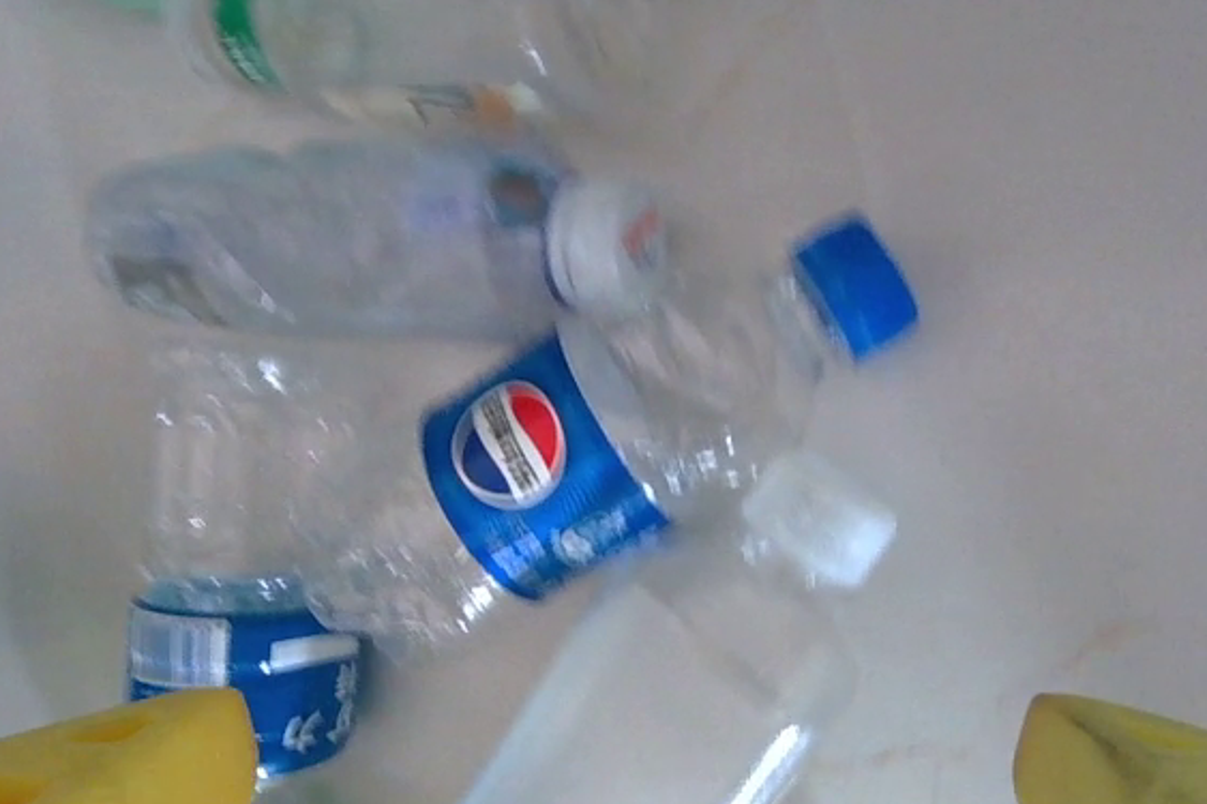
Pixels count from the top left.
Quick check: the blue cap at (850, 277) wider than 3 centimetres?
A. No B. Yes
A
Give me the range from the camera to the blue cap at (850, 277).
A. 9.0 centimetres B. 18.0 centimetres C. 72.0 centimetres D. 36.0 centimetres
B
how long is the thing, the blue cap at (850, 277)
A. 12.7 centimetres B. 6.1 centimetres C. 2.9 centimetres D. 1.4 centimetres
C
